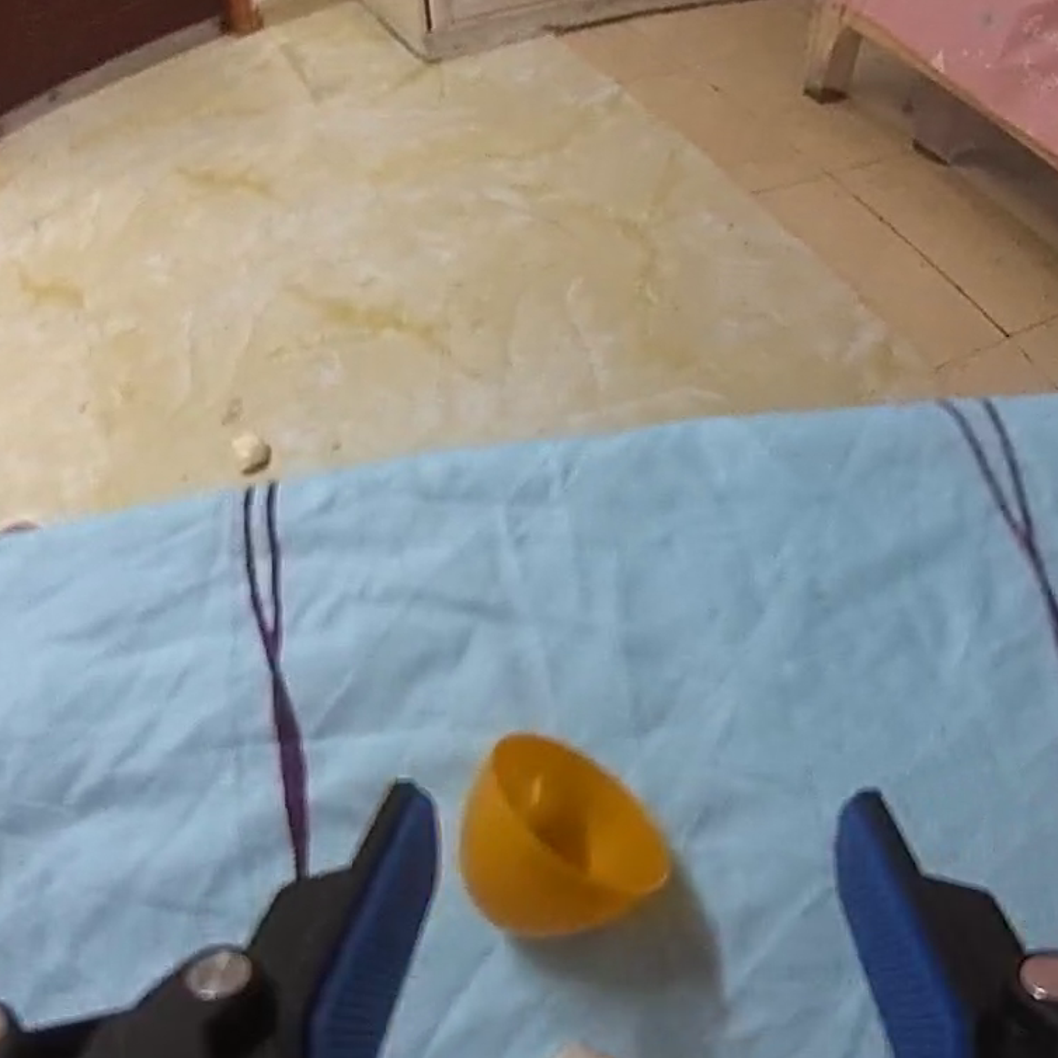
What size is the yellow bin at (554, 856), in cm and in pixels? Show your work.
Actual size ≈ 3.9 cm
Edge pixels: (491, 752), (604, 922)
Size in the image = √((604 − 491)² + (922 − 752)²) = 204 px
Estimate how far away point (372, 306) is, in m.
1.286
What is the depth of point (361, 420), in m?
1.177
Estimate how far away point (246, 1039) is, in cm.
6.9
